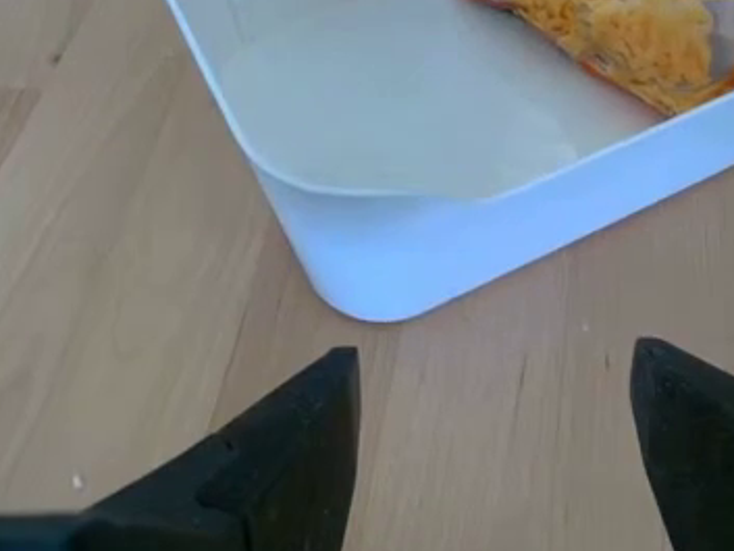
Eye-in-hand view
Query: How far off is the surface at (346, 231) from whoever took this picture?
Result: About 15.1 cm.
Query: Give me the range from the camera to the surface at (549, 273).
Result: About 20.4 cm.
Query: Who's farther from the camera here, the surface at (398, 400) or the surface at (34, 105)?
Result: The surface at (34, 105).
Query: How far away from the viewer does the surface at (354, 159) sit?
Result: About 22.7 cm.
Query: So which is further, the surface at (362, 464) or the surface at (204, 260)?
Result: The surface at (204, 260).
